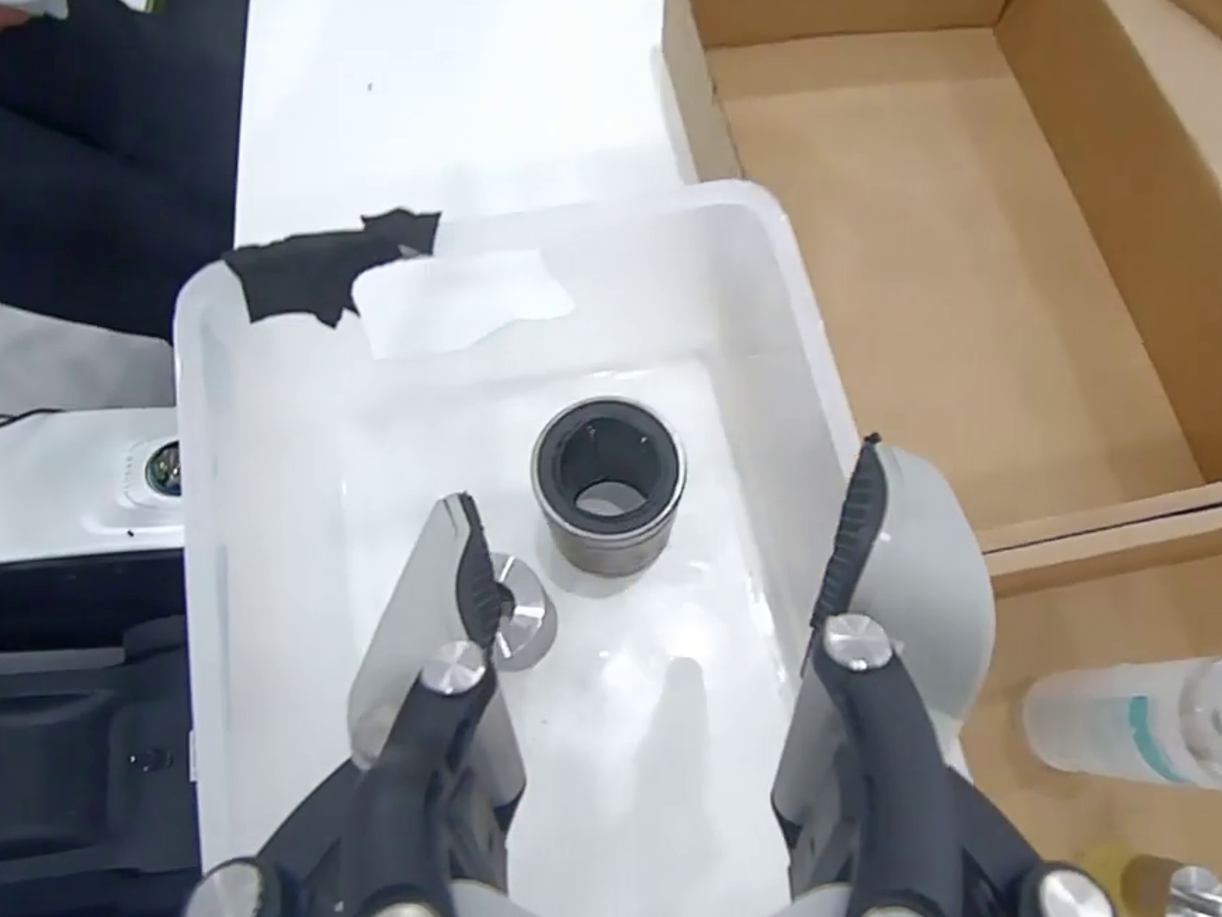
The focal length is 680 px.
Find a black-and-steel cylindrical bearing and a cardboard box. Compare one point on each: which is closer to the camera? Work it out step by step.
Black-and-steel cylindrical bearing: at (607, 468), depth ≈ 24.9 cm
Cardboard box: at (1125, 257), depth ≈ 33.1 cm
Compare the depths: 24.9 < 33.1
Closer: black-and-steel cylindrical bearing
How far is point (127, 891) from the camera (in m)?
0.517
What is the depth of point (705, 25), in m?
0.353
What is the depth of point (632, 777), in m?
0.260
